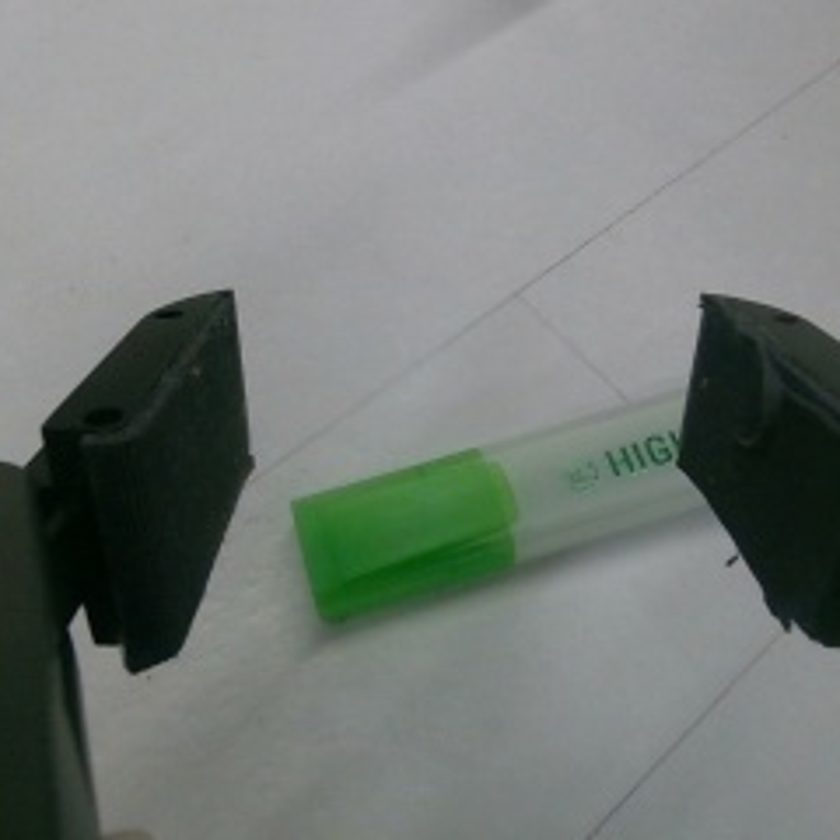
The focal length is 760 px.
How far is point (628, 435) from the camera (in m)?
0.15
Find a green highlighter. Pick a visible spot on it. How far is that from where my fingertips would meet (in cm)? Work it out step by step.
Where the fingertips would meet: at (450, 387), depth ≈ 10.8 cm
Green highlighter: at (414, 533), depth ≈ 14.2 cm
Ahead = object depth - fingertip depth = 14.2 - 10.8 = 3.4 cm
Right of the fingertips ≈ -0.5 cm
Down from the fingertips ≈ 2.6 cm
Total distance = √(ahead² + right² + down²) = √(3.4² + (-0.5)² + 2.6²) = 4.3 cm
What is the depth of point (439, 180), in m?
0.20
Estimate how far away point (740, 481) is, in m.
0.10
